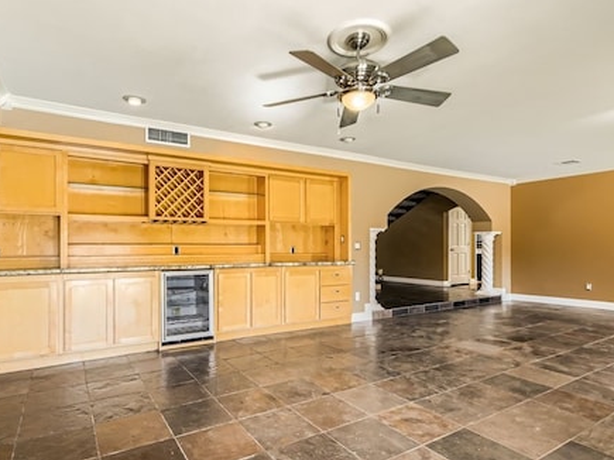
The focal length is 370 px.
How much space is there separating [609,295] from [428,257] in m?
4.06

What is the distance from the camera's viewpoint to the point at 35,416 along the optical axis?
2388mm

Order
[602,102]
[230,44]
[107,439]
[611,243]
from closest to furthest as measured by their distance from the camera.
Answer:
[107,439], [230,44], [602,102], [611,243]

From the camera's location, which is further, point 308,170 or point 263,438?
point 308,170

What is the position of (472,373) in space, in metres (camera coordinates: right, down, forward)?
(1.54, 1.37, 3.57)

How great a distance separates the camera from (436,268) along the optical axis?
34.2ft

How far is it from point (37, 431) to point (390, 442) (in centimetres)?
228

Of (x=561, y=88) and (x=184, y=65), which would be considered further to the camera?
(x=561, y=88)

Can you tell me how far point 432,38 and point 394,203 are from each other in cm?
410

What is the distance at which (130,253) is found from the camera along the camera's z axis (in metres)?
4.36

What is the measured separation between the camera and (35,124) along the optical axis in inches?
144

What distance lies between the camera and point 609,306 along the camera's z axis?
7.26 metres

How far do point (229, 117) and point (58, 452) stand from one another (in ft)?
11.4

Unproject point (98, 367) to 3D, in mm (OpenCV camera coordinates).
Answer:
(-2075, 1365, 3401)

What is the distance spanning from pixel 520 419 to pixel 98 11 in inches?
155

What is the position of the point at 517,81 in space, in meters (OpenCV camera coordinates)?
(1.85, -1.32, 3.48)

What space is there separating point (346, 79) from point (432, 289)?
772 cm

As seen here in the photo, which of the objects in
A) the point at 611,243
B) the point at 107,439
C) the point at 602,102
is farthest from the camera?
the point at 611,243

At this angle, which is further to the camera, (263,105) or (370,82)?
(263,105)

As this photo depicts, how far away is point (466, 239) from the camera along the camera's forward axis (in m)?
11.0

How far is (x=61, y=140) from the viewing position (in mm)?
3646

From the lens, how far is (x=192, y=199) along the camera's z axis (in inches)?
179

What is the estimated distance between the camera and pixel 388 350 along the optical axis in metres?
4.28
